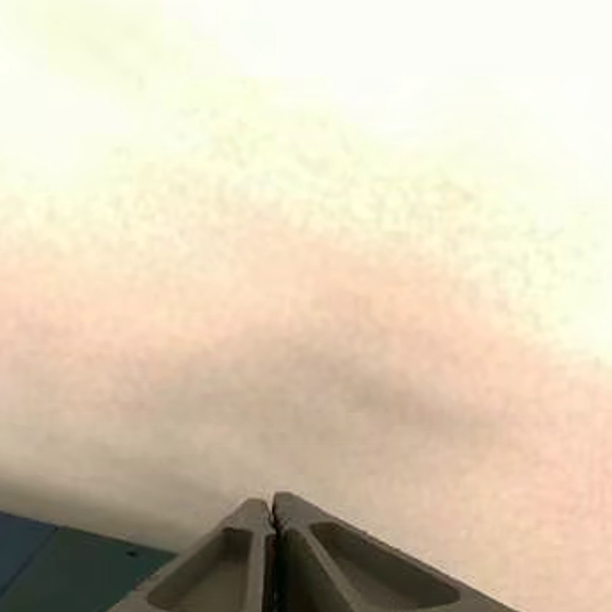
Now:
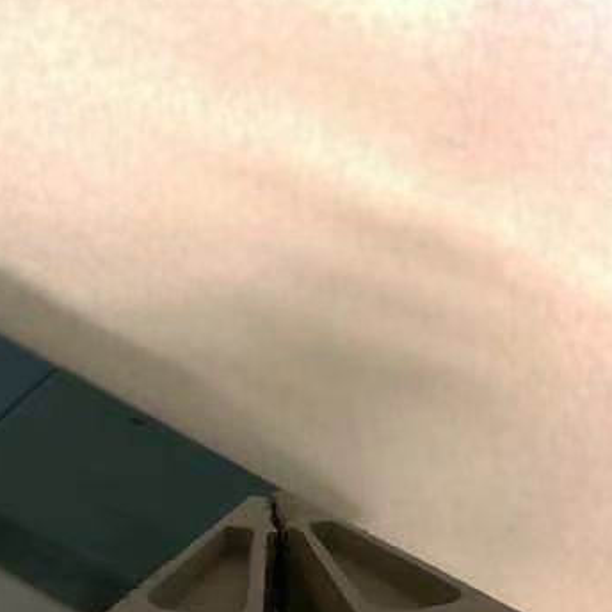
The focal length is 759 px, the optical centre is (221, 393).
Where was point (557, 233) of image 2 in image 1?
[611, 554]
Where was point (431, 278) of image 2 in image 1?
[505, 579]
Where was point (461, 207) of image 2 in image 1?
[534, 527]
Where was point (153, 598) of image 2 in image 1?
on the gripper
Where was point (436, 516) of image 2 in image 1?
out of view
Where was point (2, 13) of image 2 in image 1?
[174, 344]
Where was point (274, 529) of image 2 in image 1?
on the gripper
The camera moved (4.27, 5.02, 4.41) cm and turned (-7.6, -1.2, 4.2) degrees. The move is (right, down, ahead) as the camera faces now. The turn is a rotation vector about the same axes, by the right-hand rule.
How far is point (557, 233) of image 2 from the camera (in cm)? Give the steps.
In image 1: (611, 554)
Lens distortion: small
Corrected for the turn = (611, 554) rotated by (7.6, 1.2, -4.2) degrees = (632, 423)
Shift in y = 423 − 233 = 190 px
Pixels from centre = 423 − 393 = 30 px
Depth = (focal length × move down − pixels from centre × move ahead) / shift = (759 × 5.02 − 30 × 4.41) / 190 = (3810.18 − 132.3) / 190 = 3677.88 / 190 = 19.4 cm
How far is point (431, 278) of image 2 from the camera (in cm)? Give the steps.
In image 1: (505, 579)
Lens distortion: small
Corrected for the turn = (505, 579) rotated by (7.6, 1.2, -4.2) degrees = (526, 455)
Shift in y = 455 − 278 = 177 px
Pixels from centre = 455 − 393 = 62 px
Depth = (focal length × move down − pixels from centre × move ahead) / shift = (759 × 5.02 − 62 × 4.41) / 177 = (3810.18 − 273.42) / 177 = 3536.76 / 177 = 20.0 cm
